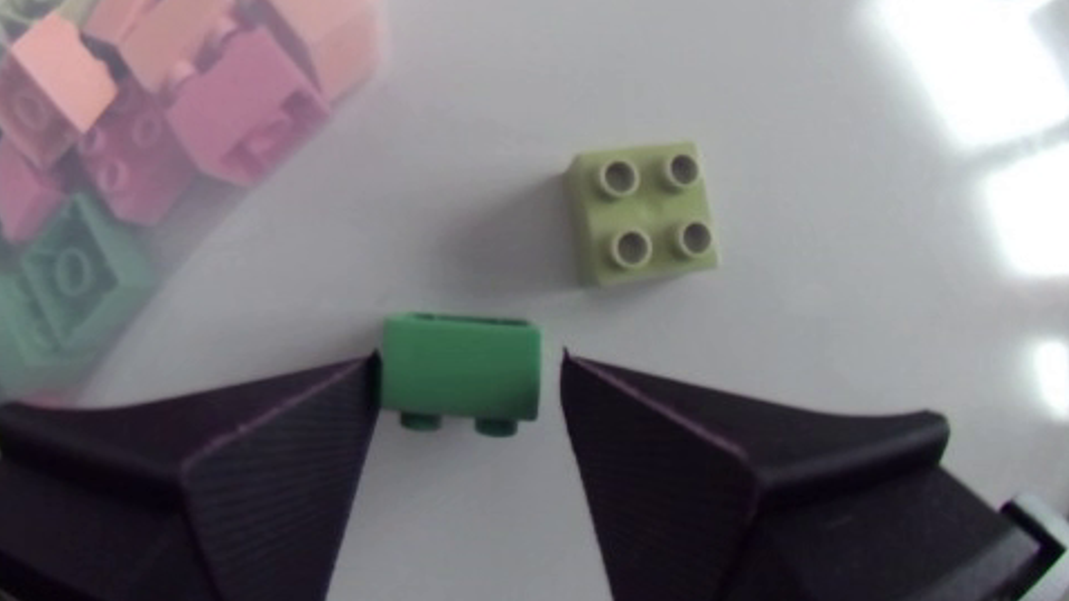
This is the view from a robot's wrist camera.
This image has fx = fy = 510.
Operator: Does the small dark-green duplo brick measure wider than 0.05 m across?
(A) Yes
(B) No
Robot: (B)
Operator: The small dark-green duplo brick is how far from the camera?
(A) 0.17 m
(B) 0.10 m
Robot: (B)
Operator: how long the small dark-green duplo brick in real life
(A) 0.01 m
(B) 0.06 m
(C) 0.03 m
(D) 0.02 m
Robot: (C)
